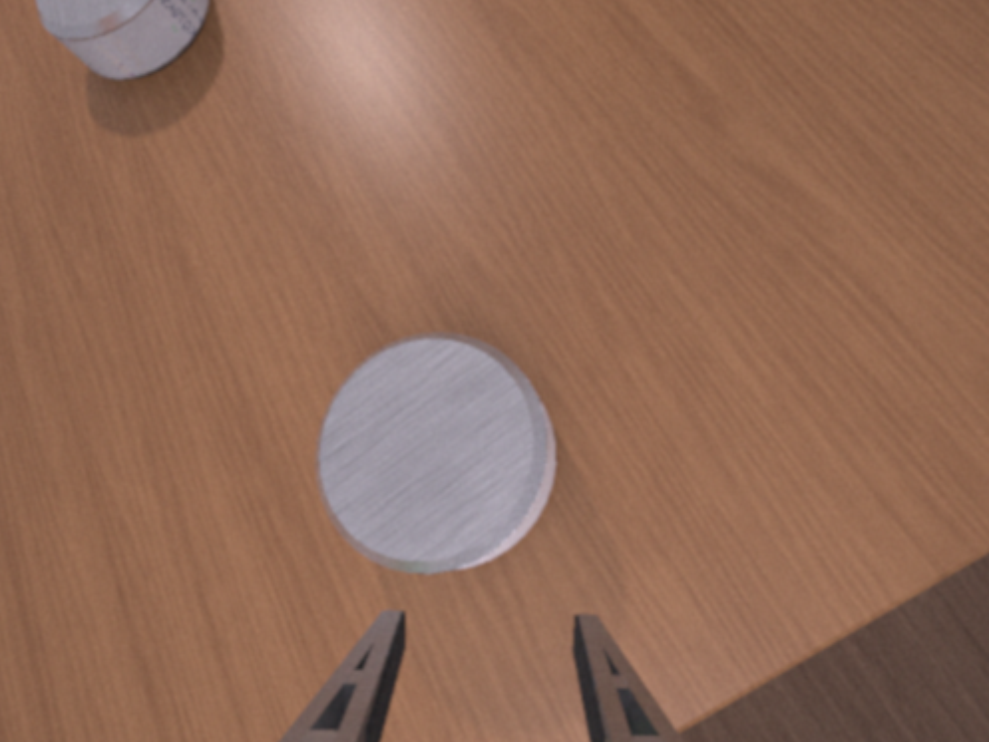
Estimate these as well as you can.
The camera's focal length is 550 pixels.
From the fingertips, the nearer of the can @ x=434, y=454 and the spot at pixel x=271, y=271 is the can @ x=434, y=454.
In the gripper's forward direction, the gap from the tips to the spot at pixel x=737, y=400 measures 3.8in.
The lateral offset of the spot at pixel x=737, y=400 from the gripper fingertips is 3.6in right.
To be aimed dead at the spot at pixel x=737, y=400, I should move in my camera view up.
